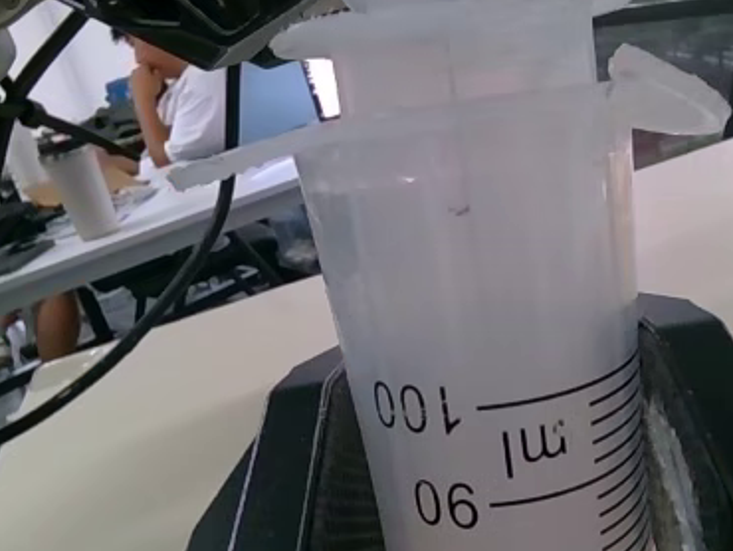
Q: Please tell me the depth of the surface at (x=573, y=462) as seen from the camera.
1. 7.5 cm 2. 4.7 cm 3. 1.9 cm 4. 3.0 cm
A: 1
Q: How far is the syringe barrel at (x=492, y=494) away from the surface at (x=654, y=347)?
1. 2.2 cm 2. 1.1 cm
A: 1
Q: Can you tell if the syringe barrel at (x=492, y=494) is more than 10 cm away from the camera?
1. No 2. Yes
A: 1
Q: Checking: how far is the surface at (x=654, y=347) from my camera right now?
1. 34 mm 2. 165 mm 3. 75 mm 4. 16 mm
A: 3
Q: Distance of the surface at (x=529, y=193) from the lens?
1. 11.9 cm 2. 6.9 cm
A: 2
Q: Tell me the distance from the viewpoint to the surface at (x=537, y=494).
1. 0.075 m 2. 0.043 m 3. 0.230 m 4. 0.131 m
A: 1
